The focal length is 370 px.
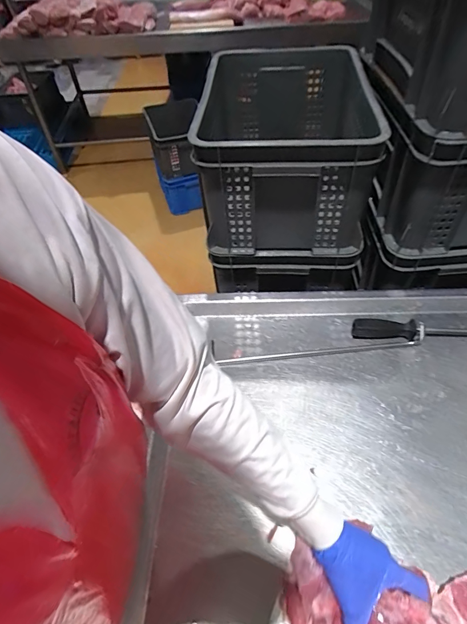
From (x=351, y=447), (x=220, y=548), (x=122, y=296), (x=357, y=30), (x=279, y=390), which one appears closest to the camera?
(x=122, y=296)

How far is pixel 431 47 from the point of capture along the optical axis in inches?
25.01

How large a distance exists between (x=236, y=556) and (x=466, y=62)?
33.89 inches

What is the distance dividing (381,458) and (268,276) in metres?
0.47

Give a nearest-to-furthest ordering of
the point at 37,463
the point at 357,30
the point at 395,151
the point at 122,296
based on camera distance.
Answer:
the point at 37,463 → the point at 122,296 → the point at 395,151 → the point at 357,30

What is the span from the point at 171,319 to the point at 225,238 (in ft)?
1.59

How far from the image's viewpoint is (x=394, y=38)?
0.85 meters

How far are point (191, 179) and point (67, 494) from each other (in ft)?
7.81

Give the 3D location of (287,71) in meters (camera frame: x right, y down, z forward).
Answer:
(0.150, -0.661, 1.022)

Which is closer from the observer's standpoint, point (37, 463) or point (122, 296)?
point (37, 463)

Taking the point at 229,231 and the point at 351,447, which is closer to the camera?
the point at 351,447

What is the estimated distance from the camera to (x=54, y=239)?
0.24m

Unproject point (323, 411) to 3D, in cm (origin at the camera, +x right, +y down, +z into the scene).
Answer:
(16.4, 18.0, 66.1)

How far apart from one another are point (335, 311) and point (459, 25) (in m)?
0.50

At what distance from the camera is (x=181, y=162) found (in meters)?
2.33

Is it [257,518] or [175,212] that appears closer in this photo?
[257,518]

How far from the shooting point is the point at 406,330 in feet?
2.36

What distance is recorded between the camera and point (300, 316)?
0.79 metres

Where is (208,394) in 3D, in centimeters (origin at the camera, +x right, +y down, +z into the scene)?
(-2.7, 9.2, 40.8)

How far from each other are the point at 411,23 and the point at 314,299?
583mm

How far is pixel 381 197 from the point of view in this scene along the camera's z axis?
88.4cm

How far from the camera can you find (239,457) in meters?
0.41

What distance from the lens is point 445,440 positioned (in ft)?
2.00
